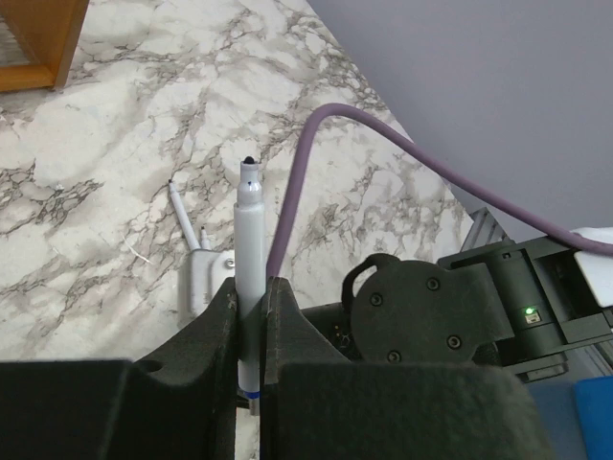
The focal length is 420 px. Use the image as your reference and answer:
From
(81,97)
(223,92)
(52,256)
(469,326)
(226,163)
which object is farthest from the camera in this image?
(223,92)

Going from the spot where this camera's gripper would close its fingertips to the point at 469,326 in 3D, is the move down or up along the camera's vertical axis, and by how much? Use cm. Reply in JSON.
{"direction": "down", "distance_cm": 2.2}

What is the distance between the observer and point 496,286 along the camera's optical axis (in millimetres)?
247

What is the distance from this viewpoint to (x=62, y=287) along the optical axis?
0.31 meters

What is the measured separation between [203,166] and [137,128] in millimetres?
78

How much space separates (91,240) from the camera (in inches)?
13.51

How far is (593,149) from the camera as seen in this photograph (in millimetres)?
698

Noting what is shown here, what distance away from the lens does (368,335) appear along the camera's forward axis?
0.19 meters

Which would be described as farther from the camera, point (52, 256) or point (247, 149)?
point (247, 149)

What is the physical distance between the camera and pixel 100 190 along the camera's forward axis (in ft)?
1.20

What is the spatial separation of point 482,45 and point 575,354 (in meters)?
0.61

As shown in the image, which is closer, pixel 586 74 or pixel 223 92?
pixel 223 92

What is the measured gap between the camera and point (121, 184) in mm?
382

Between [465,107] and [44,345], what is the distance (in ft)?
2.40

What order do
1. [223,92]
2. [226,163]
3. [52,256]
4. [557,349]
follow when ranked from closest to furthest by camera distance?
[557,349], [52,256], [226,163], [223,92]

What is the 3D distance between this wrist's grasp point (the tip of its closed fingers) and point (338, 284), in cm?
37.1

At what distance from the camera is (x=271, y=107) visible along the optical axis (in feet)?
1.87

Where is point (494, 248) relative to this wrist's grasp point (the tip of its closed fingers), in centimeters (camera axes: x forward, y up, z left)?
(10.8, 0.9, -13.1)

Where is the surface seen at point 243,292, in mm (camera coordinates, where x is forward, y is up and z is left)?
(120, -18, 18)

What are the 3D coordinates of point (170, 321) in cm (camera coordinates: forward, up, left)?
(36.0, -8.1, 12.1)

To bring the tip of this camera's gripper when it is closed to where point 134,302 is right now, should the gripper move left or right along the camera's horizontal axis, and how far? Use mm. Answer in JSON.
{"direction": "left", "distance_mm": 129}

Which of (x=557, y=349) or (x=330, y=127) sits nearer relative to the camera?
(x=557, y=349)

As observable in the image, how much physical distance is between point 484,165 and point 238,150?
0.51 m

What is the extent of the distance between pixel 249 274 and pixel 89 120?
1.154 feet

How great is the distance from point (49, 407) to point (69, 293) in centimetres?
33.4

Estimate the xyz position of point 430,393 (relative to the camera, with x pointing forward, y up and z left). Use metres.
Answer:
(0.033, -0.013, -0.010)

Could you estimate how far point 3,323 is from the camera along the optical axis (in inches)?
11.00
